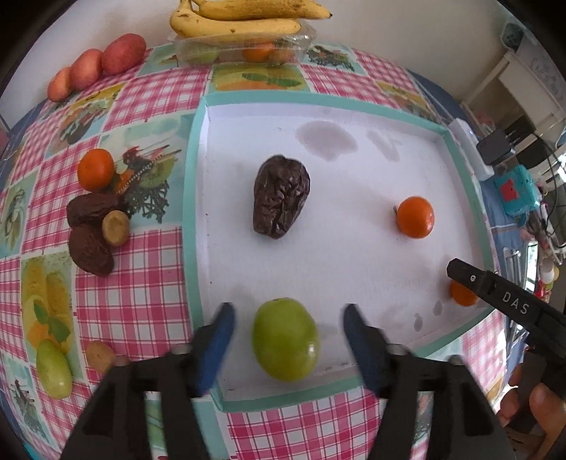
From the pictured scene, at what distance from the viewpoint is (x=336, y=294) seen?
0.505 feet

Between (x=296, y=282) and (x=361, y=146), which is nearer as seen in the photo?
(x=296, y=282)

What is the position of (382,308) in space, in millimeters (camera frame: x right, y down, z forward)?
(77, 48, 159)

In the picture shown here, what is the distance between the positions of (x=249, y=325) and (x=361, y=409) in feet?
0.390

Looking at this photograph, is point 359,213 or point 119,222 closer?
point 119,222

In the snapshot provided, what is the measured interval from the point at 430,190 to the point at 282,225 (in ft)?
0.593

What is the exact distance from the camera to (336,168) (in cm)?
17.8

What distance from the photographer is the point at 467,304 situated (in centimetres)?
15.4

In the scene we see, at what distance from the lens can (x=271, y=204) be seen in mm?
135

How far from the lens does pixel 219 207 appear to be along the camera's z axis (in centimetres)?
15.2

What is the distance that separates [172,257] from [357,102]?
21.8 centimetres

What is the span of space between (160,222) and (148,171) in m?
0.054

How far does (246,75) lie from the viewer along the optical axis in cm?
19.9

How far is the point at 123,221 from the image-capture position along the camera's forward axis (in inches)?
4.97

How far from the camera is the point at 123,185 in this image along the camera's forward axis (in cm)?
14.8

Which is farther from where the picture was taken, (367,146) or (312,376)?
(367,146)

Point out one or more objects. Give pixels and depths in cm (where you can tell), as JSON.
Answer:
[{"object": "dark wrinkled fruit", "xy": [281, 196], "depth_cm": 13.4}, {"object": "small tan fruit", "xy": [100, 355]}, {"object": "green fruit", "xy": [284, 339], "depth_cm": 10.8}]

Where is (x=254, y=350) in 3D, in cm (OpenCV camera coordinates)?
(-1.8, 5.8, 11.4)
